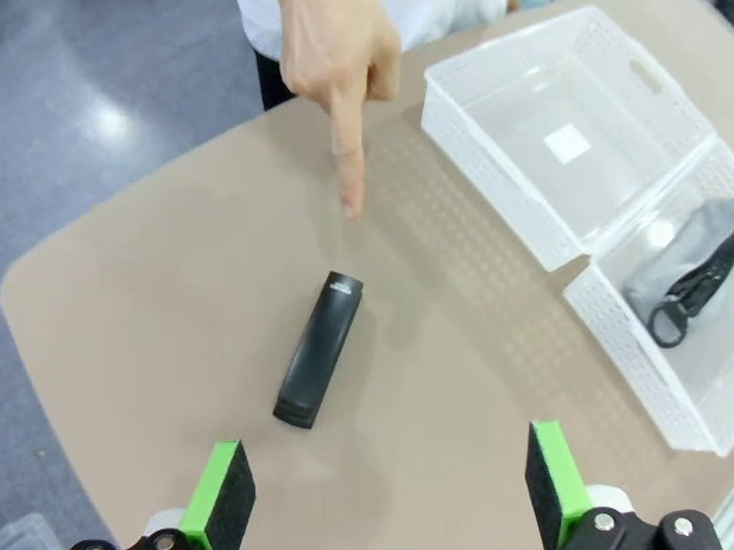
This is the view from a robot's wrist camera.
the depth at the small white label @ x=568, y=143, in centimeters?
about 51.5cm

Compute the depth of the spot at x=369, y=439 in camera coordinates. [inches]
about 15.0in

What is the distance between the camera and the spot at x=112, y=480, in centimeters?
about 33.9cm

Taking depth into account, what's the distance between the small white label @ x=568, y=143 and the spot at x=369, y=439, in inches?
about 14.8in

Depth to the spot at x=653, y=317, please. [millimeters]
about 386mm

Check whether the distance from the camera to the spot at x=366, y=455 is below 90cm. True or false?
true

